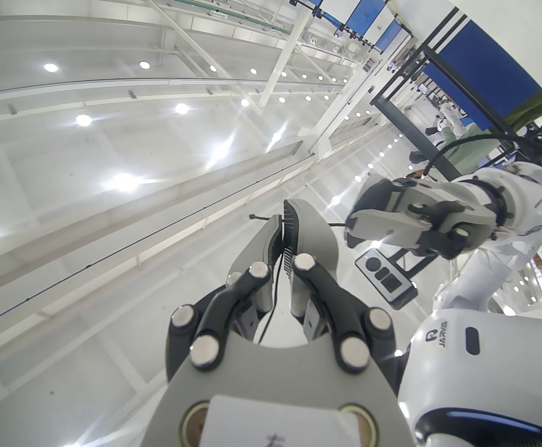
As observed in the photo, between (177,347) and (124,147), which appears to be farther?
(124,147)

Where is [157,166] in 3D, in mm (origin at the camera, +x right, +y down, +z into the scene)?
(-2141, -803, 3506)

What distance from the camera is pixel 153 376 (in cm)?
300.4

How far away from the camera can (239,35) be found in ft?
15.536

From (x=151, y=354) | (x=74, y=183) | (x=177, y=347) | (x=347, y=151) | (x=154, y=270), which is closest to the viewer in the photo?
(x=177, y=347)

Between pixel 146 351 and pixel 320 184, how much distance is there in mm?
5162

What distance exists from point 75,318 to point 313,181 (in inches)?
220.91

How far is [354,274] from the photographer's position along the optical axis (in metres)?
4.286

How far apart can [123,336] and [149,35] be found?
5518mm

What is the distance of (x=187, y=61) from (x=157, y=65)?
2.332 feet

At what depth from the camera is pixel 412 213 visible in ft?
0.542

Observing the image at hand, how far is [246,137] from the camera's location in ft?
15.292

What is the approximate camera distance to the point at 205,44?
4347 millimetres

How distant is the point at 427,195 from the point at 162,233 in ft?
13.373

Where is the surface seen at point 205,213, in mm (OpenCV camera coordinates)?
(-1425, 48, 3975)

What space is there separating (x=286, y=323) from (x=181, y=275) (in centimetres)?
219.5

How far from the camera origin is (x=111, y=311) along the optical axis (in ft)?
10.302

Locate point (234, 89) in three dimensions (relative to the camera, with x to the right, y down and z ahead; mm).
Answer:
(-1005, -2882, 4681)

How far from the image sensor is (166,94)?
371.2 cm

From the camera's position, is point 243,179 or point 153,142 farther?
point 243,179

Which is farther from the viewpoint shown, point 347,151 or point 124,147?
point 347,151

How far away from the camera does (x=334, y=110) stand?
5122 millimetres

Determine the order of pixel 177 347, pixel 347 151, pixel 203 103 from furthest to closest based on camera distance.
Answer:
1. pixel 347 151
2. pixel 203 103
3. pixel 177 347
